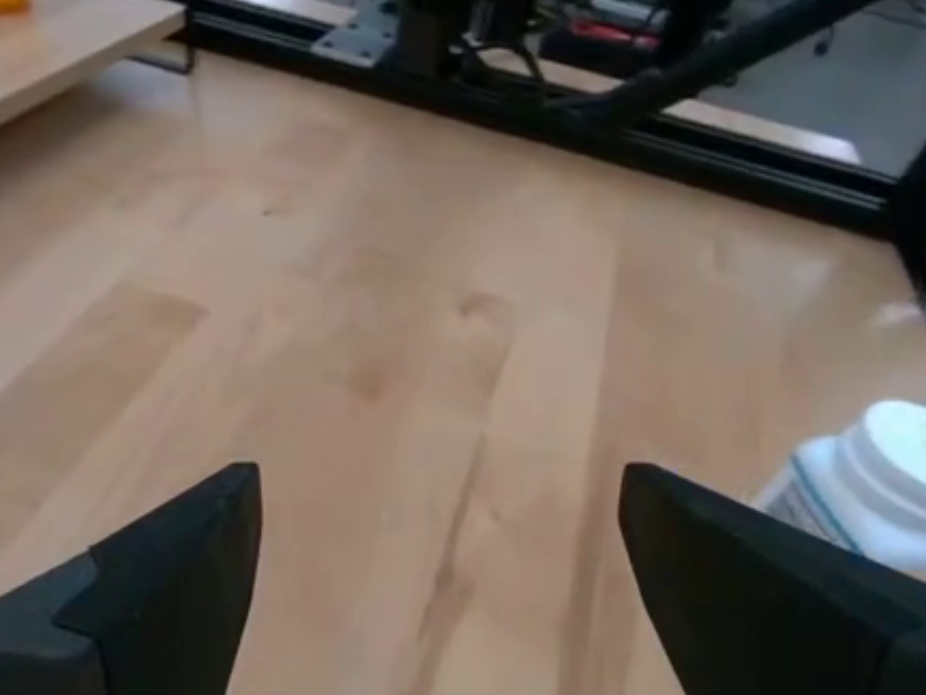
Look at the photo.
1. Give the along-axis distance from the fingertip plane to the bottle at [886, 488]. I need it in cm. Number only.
9
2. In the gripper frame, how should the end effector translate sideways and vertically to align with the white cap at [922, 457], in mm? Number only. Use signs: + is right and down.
[151, 35]
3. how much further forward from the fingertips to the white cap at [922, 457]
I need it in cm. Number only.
9
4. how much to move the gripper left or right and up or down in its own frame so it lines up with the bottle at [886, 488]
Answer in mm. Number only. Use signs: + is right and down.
[141, 44]
